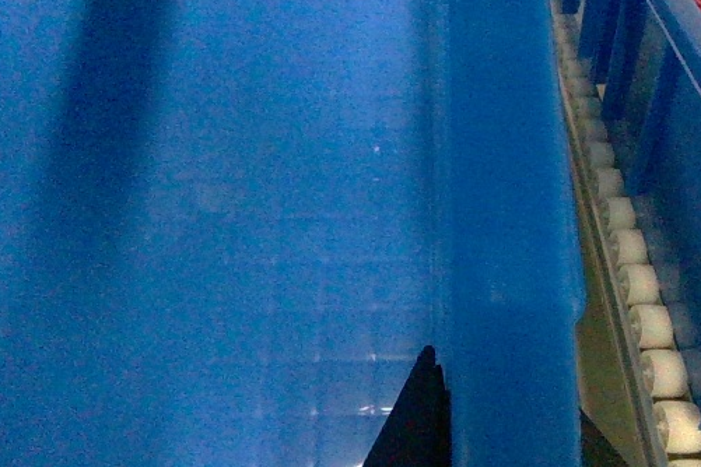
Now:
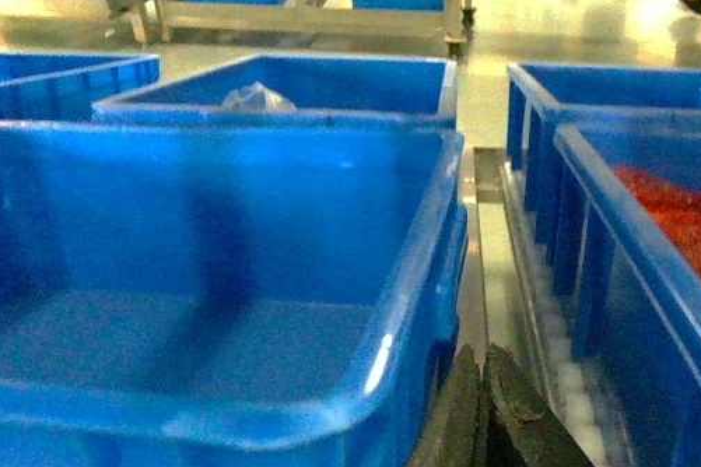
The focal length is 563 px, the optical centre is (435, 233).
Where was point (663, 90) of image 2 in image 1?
out of view
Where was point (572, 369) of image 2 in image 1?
[624, 202]
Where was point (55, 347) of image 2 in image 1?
hidden
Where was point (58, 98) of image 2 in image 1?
out of view
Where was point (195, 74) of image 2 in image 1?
out of view
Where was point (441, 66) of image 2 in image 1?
out of view
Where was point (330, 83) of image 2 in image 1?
out of view
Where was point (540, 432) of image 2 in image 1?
on the gripper
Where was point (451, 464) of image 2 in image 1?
on the gripper
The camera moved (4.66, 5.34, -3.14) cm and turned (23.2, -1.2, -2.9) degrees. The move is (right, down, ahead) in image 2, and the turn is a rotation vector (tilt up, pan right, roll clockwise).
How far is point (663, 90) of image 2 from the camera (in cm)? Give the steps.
Same point in image 1: out of view, so can't triangulate
Depth ≈ 94.1 cm
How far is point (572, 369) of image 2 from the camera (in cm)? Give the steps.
Same point in image 1: (624, 202)
Lens distortion: small
With the camera's turn undone = (624, 202) rotated by (-23.2, 1.2, 2.9) degrees = (646, 450)
Shift in y = 450 − 369 = 81 px
Pixels from centre = 450 − 233 = 217 px
Depth = (focal length × move down − pixels from centre × move ahead) ÷ shift = (563 × 5.34 − 217 × (-3.14)) ÷ 81 = (3006.42 − (-681.38)) ÷ 81 = 3687.8 ÷ 81 = 45.5 cm
